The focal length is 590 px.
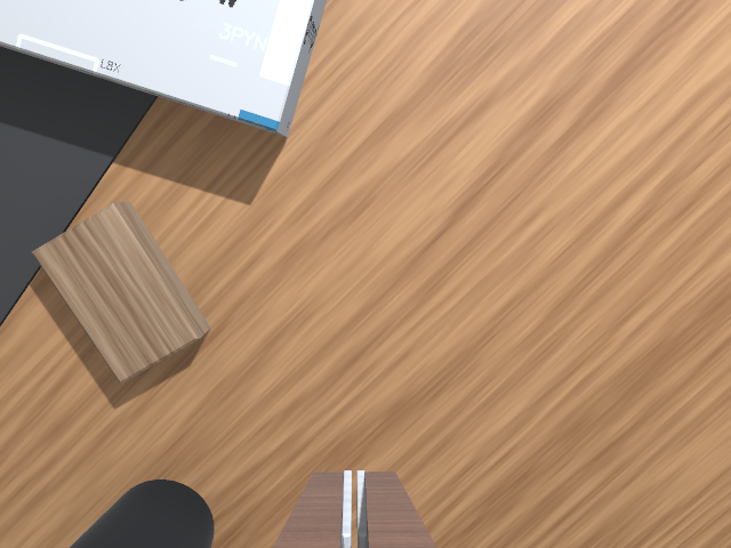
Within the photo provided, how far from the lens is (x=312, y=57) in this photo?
0.259 metres

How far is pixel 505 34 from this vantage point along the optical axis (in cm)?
25.8

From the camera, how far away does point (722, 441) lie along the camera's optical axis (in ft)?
0.950

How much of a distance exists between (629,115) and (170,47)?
196 mm

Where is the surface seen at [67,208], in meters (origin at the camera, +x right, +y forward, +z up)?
(-0.133, 0.266, 0.029)

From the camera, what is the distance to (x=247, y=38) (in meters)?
0.222

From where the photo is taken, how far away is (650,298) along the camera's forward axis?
0.278m

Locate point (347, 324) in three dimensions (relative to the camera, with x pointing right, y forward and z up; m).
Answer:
(-0.008, 0.279, -0.024)

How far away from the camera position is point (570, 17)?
257 mm

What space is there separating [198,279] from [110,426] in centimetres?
8.5

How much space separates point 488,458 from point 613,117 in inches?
6.69

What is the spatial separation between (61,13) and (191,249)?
106 mm

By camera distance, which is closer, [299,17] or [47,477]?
[299,17]

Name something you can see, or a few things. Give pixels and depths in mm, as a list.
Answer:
- block (122, 290): 253 mm

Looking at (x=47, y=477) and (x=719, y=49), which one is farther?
(x=47, y=477)

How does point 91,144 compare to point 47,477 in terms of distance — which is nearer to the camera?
point 91,144

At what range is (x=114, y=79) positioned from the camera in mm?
224

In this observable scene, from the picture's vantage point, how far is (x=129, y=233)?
0.250 meters
